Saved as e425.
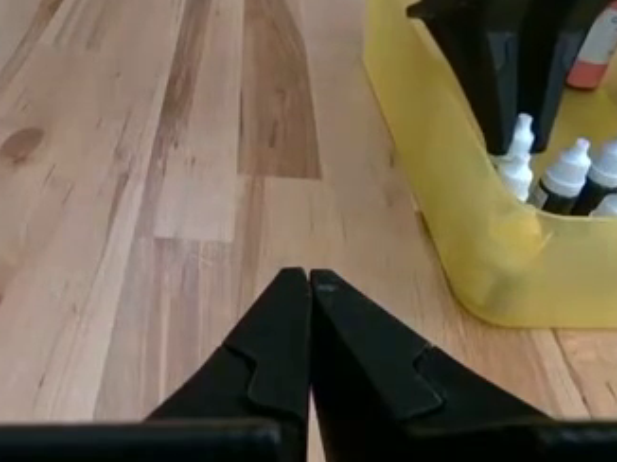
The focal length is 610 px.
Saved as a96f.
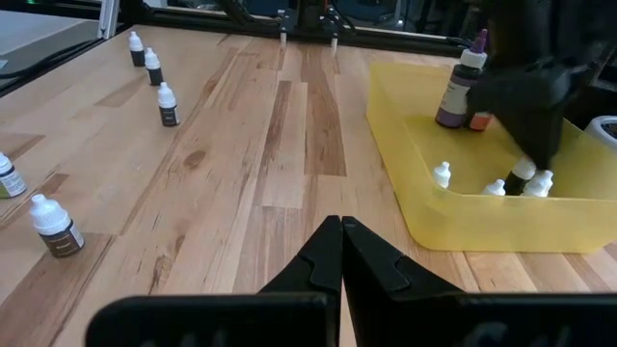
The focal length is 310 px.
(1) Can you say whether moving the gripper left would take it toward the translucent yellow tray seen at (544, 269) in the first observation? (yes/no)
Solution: no
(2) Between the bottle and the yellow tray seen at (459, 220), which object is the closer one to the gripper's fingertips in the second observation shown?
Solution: the yellow tray
